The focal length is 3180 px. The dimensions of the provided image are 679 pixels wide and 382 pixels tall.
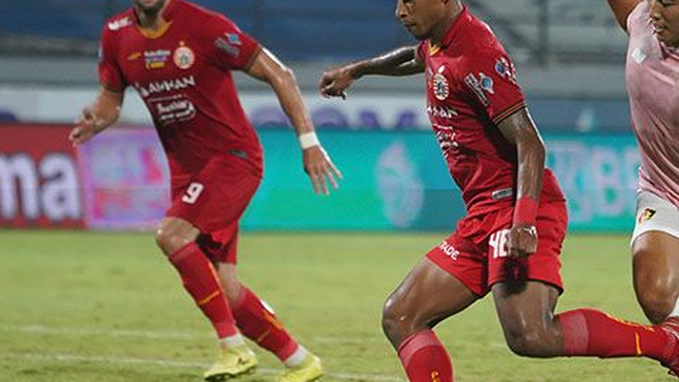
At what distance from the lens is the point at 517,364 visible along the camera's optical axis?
69.1ft

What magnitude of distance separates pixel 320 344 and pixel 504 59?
10.3 metres

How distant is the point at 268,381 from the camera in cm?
1952

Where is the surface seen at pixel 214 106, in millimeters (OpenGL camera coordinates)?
(-757, 515, -19324)

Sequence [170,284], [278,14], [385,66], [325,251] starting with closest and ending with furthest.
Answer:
[385,66]
[170,284]
[325,251]
[278,14]

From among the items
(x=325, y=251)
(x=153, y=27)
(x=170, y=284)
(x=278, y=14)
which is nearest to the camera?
(x=153, y=27)

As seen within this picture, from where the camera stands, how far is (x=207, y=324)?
2553cm

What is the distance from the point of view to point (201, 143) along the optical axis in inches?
765

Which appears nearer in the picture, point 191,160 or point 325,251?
point 191,160

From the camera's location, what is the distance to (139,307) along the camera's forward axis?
2773 centimetres

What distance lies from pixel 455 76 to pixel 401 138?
3195cm

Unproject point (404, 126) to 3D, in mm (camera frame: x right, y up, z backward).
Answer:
(966, 966, -47373)

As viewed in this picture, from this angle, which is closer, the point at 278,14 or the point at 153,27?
the point at 153,27

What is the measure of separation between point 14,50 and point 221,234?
3233 centimetres

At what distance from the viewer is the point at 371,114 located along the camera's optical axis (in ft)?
156

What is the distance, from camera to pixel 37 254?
37.7 m

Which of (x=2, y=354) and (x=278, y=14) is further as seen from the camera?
(x=278, y=14)

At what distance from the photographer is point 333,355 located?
21.8 m

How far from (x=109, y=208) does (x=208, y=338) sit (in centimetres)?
2066

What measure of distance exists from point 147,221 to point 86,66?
6.41 m

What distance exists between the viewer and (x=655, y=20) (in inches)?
537

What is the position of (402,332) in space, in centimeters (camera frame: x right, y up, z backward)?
(27, -60, -1334)

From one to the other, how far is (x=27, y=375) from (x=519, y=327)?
7.18 metres
